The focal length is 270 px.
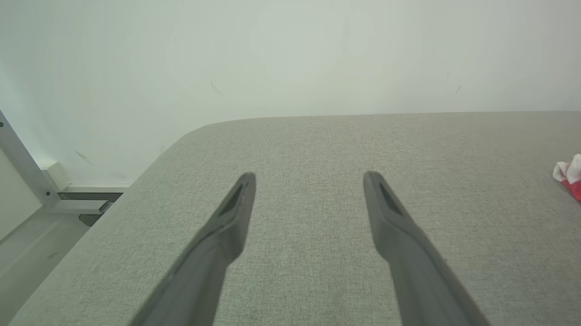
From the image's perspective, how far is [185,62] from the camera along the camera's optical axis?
66.4 cm

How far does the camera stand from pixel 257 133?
1.493 ft

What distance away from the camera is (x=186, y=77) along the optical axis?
681 millimetres

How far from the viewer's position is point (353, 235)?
243mm

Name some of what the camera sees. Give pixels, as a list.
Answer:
- floor (6, 248)

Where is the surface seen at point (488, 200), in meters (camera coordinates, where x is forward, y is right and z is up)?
(0.254, 0.204, -0.038)

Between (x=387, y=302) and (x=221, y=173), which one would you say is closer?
(x=387, y=302)

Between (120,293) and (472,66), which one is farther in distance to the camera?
(472,66)

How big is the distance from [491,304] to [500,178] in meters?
0.160

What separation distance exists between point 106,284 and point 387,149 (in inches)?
13.57

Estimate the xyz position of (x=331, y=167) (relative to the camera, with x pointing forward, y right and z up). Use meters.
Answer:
(0.331, 0.052, -0.006)

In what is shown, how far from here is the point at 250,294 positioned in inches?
8.30

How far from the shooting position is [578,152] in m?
0.305

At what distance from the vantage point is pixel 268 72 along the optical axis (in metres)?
0.654

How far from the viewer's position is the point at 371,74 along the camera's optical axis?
2.054 ft

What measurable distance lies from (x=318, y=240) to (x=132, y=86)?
69.3 centimetres

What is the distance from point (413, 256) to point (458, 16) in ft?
2.202

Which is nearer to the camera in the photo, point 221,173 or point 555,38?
point 221,173
